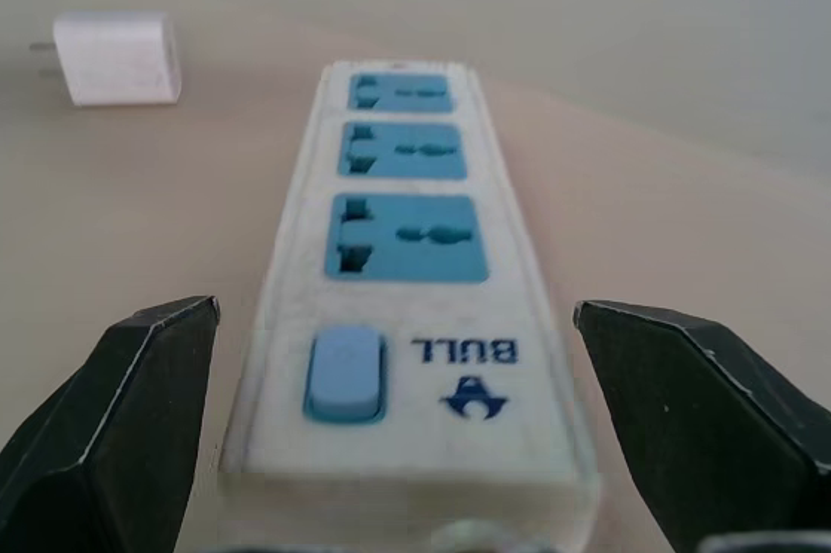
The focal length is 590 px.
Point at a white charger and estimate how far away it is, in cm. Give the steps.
Pixel: (119, 58)
Endpoints: (59, 59), (176, 56)
Size in the image = sqrt((176 - 59)^2 + (59 - 56)^2) = 117 px
Physical size: about 4.9 cm
Depth = focal length * physical size / size in the image = 590 * 4.9 / 117 = 24.7 cm
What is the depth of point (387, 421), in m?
0.092
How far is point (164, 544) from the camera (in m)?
0.073
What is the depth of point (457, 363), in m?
0.102
